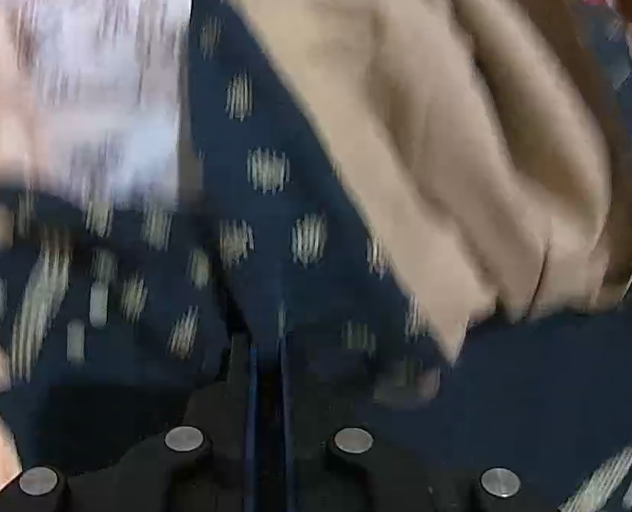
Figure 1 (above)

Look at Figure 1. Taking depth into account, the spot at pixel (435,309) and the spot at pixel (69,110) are eighteen centimetres apart.
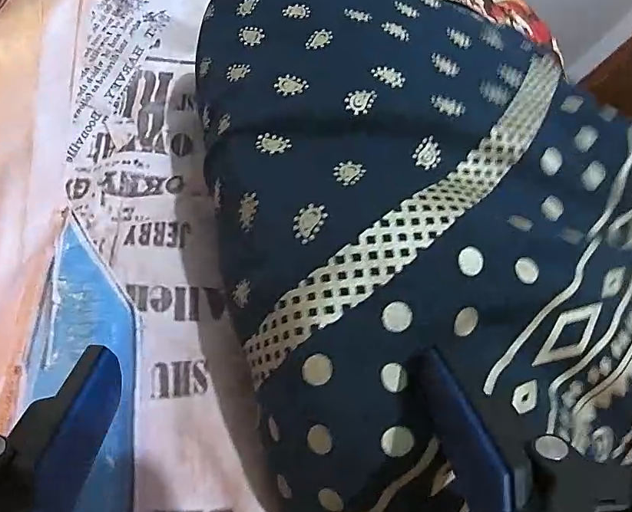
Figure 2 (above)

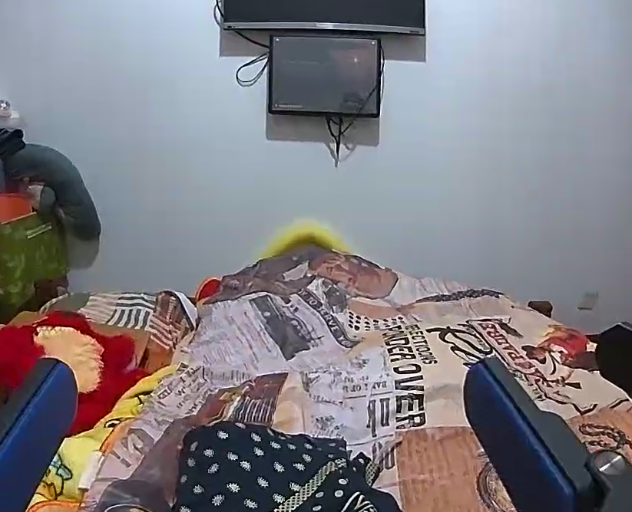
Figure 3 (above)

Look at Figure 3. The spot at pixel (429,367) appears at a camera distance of sixty-nine centimetres.
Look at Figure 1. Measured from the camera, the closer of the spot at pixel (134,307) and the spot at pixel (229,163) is the spot at pixel (229,163).
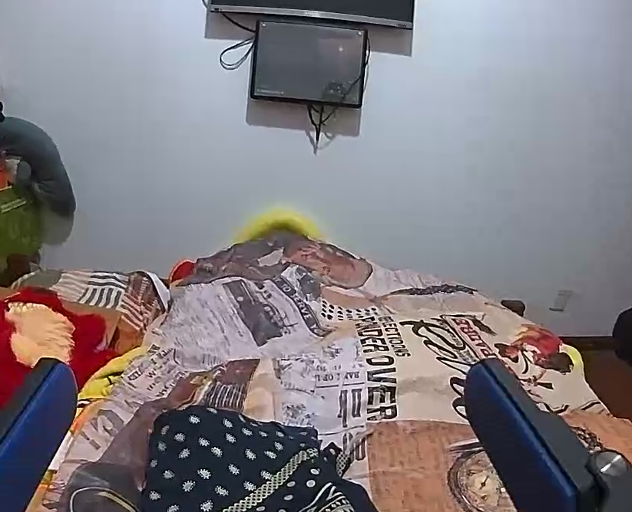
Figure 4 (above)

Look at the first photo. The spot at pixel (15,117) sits eighteen centimetres from the camera.
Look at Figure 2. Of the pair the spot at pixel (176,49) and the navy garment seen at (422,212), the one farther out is the spot at pixel (176,49).
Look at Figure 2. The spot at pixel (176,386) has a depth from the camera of seventeen centimetres.
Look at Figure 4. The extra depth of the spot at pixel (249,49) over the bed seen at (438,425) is one hundred three centimetres.
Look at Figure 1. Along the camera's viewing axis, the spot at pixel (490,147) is fifteen centimetres out.
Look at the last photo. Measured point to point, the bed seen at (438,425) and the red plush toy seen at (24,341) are sixty-two centimetres apart.
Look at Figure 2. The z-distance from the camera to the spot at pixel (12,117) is twenty centimetres.
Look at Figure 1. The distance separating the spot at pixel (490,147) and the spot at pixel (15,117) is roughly twenty centimetres.
